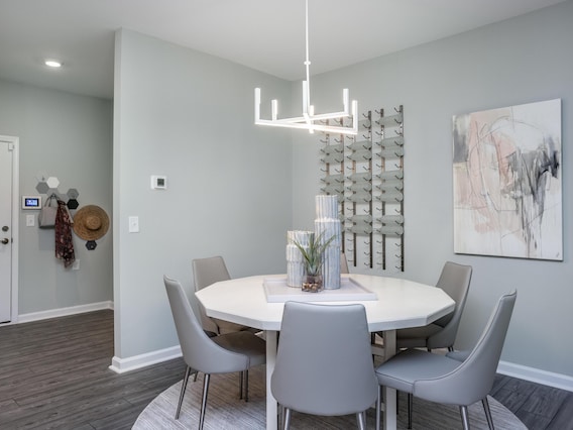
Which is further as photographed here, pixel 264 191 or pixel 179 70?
pixel 264 191

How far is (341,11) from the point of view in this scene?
9.60 ft

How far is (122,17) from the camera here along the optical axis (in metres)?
3.00

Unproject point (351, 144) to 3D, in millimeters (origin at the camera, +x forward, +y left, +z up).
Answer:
(3967, -613, 661)

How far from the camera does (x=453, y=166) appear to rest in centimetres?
333

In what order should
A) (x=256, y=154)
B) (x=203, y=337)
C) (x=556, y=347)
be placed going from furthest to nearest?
(x=256, y=154)
(x=556, y=347)
(x=203, y=337)

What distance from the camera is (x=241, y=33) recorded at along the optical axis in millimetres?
3318

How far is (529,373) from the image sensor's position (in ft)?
9.77

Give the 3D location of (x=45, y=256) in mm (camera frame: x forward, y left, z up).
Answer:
(4684, 2691, -468)

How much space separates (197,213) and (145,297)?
2.69 feet

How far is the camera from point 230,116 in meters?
3.93

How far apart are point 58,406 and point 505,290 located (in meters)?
3.10

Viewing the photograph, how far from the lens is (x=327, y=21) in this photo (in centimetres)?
309

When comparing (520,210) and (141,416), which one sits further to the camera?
(520,210)

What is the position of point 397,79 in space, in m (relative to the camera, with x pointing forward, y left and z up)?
(3.70, -0.98, 1.19)

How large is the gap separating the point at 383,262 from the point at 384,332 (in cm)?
158

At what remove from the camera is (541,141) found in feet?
9.50

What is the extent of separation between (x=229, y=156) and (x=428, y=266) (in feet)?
6.62

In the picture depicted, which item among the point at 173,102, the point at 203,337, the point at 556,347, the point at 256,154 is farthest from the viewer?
the point at 256,154

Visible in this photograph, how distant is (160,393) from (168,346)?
0.75 meters

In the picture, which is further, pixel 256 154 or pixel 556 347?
pixel 256 154

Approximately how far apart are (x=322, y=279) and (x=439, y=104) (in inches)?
76.6

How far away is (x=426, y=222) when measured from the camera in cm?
352
